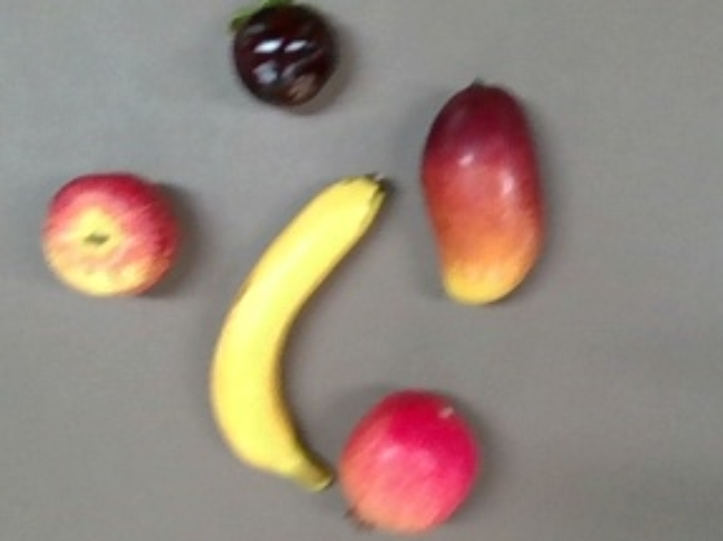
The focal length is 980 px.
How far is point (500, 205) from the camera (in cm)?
52.9
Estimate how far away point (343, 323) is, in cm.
59.8
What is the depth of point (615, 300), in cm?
58.7
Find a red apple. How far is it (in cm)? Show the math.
Pixel: (109, 222)
Opposite edges: (44, 235), (180, 235)
Size in pixels = 180 − 44 = 136 px
True size ≈ 7.4 cm
Distance from the camera = focal length × true size ÷ size in pixels = 980 × 7.4 ÷ 136 = 53.3 cm
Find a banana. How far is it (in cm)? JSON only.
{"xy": [316, 240], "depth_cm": 55.7}
